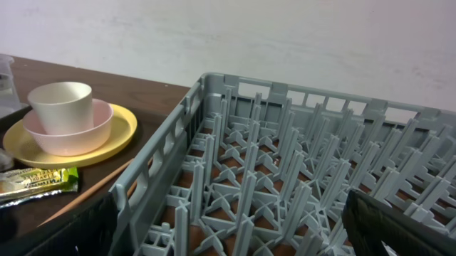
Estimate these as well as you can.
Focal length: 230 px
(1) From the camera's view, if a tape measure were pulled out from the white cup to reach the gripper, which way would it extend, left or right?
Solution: Right.
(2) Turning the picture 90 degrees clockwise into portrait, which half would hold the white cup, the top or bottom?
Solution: Top.
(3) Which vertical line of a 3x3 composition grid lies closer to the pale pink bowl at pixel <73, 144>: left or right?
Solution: Left.
